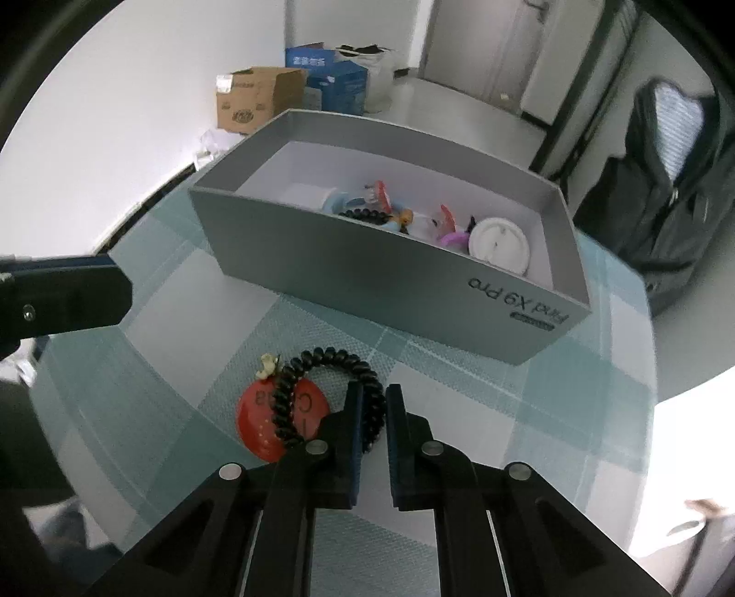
> From the camera, how far is the surface at [357, 357]?
A. 0.129 m B. 0.090 m
A.
> From the tiny pale charm located at [268, 365], how far is the red round disc located at [262, 423]?
A. 0.013 m B. 0.006 m C. 0.028 m
C.
> What's the distance between the surface at [264, 329] and the surface at [466, 85]?
A. 2.444 m B. 5.275 m
A.
